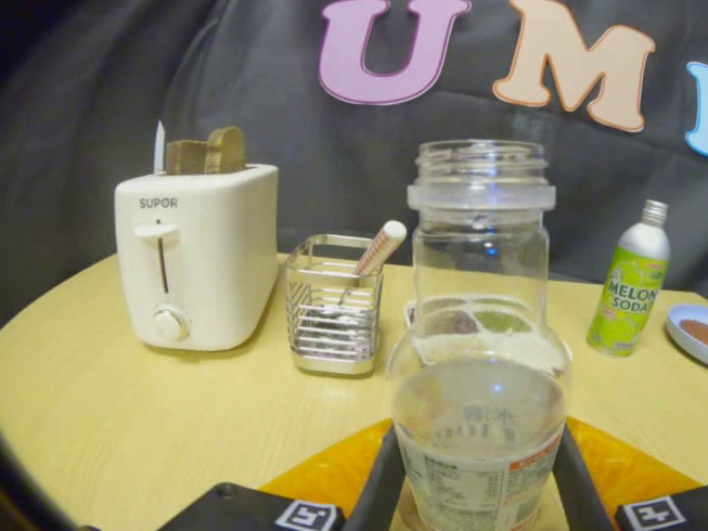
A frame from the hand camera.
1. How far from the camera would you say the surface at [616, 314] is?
The surface at [616, 314] sits about 0.289 metres away.
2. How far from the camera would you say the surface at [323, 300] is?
The surface at [323, 300] sits about 0.306 metres away.
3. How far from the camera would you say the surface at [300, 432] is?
The surface at [300, 432] sits about 0.230 metres away.
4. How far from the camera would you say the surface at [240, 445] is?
The surface at [240, 445] sits about 0.213 metres away.
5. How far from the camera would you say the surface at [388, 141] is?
The surface at [388, 141] sits about 0.633 metres away.
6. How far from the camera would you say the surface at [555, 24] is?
The surface at [555, 24] sits about 0.482 metres away.
